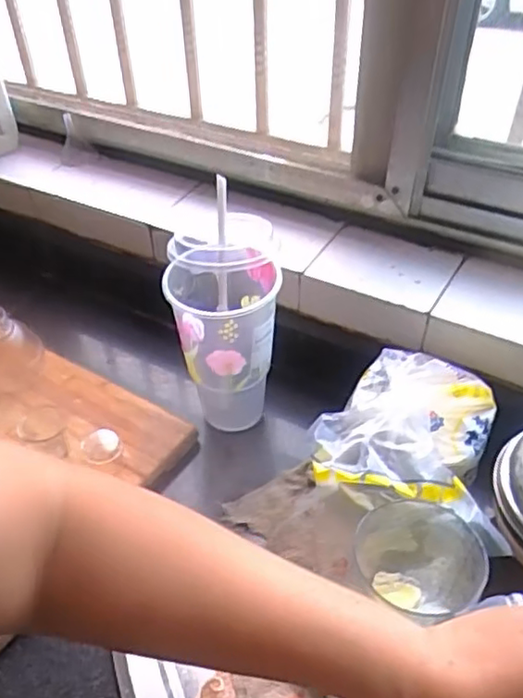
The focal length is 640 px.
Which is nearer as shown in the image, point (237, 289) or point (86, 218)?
point (237, 289)

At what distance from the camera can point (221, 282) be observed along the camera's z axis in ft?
2.022

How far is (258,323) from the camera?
582 millimetres

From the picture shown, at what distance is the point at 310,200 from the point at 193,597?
561mm

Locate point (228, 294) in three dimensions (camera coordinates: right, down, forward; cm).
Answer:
(-3.4, -5.3, 64.5)

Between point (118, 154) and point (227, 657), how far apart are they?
0.719m

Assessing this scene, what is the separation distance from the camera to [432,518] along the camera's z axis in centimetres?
47.9

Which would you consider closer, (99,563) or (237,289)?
(99,563)

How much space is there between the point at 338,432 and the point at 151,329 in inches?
15.26

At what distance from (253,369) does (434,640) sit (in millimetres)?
343

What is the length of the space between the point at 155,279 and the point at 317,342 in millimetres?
225

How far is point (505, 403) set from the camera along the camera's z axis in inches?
24.48

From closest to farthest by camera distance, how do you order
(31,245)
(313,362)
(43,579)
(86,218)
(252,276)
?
(43,579), (252,276), (313,362), (86,218), (31,245)

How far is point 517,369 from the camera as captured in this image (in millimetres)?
614

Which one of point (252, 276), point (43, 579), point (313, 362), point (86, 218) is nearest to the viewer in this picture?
point (43, 579)

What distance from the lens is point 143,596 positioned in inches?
11.70

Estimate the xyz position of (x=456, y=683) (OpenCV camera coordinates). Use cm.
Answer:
(9.3, 15.9, 29.8)

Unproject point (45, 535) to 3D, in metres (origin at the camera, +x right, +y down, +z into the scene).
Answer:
(-0.098, 0.085, 0.280)

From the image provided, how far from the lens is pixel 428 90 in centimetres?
62.5

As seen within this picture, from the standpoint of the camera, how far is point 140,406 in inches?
27.55

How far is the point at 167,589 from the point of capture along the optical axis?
0.981ft

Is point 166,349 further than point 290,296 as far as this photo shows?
Yes

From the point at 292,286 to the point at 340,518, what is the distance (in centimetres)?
25.7
